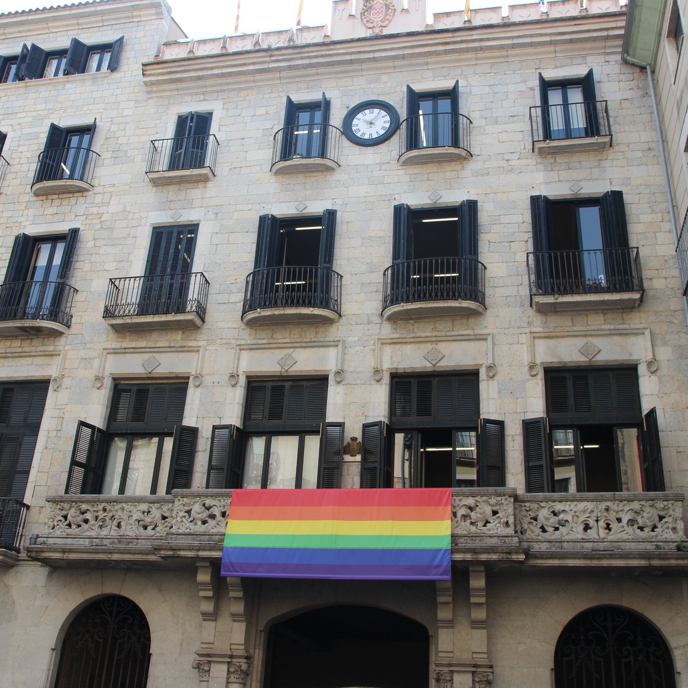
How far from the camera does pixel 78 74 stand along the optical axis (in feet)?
73.5

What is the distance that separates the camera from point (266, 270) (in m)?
17.9

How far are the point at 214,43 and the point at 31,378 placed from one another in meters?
10.6

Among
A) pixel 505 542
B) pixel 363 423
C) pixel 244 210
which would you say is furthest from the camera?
pixel 244 210

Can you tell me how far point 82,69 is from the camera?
22578 millimetres

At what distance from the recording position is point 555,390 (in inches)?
629

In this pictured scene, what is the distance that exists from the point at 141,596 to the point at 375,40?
14.7 meters

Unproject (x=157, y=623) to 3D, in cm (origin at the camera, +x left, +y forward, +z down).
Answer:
(361, 1497, 541)

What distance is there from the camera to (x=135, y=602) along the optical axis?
15.3 meters

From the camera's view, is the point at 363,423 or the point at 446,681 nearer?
the point at 446,681

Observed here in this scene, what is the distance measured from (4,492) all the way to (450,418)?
10035mm

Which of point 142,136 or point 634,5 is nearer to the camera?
point 634,5

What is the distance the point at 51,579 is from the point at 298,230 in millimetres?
9635

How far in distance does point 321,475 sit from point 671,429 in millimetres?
6829

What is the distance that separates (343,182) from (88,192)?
22.7ft

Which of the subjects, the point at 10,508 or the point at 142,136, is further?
the point at 142,136

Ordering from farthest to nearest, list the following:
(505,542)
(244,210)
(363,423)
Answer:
(244,210)
(363,423)
(505,542)

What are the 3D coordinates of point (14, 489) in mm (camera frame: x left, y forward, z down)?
(7335, 17234, 3250)

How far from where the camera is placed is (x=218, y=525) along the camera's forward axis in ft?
47.7

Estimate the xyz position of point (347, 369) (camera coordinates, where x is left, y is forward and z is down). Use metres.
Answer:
(-0.08, 16.78, 0.55)

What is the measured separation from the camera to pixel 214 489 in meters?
15.1

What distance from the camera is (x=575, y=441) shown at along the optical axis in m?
15.5

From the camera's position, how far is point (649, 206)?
56.5 ft
